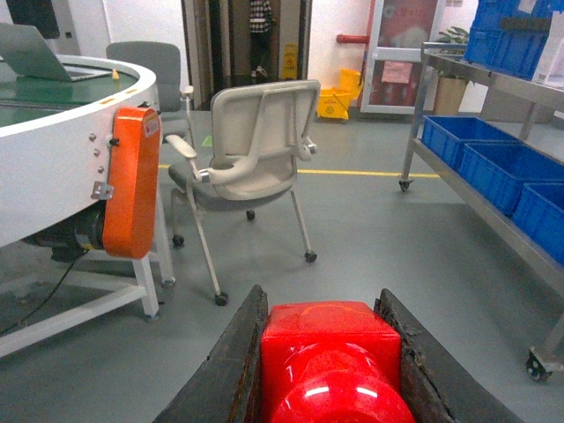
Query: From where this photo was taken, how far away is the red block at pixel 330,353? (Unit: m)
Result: I'd estimate 0.074m.
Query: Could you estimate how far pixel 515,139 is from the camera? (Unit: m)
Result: Roughly 1.855m from the viewpoint.
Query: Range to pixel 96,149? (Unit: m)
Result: About 0.942m from the camera.
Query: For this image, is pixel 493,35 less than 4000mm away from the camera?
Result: yep
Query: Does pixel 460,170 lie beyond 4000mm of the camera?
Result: nope
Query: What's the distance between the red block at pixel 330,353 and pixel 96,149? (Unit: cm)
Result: The distance is about 103.1cm.
